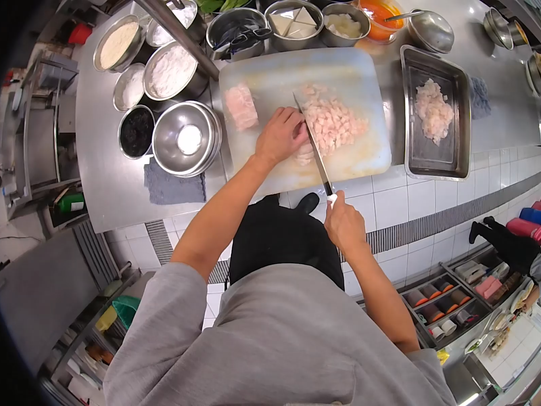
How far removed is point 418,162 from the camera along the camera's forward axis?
47.7 centimetres

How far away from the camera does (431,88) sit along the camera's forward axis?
0.393 metres

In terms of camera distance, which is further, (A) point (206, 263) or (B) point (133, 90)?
(B) point (133, 90)

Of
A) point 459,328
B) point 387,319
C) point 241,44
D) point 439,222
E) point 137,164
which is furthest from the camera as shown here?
point 439,222

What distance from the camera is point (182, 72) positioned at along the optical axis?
412 millimetres

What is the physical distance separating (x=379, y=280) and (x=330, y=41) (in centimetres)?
57.1

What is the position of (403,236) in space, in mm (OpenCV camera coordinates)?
(1079, 281, 1436)

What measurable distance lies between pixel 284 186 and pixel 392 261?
1464 millimetres

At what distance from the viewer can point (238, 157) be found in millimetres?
484

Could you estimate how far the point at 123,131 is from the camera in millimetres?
426

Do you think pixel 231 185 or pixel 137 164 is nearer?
pixel 231 185

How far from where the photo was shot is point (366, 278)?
0.342 meters

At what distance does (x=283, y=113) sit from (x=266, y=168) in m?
0.122

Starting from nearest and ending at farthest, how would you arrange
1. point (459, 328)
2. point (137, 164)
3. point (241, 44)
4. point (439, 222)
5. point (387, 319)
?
point (387, 319), point (241, 44), point (137, 164), point (459, 328), point (439, 222)

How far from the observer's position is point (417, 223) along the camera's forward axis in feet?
4.712

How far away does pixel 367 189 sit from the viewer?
1.319 meters

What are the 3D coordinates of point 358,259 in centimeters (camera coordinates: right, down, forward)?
(16.6, 11.0, 36.4)

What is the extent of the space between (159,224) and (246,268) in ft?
4.155

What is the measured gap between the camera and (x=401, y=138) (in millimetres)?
477

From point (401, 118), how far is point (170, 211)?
0.709 m

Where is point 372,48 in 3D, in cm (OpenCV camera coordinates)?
(26.3, -42.7, 40.2)

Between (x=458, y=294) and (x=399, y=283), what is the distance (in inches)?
23.16

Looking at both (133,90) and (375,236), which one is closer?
(133,90)
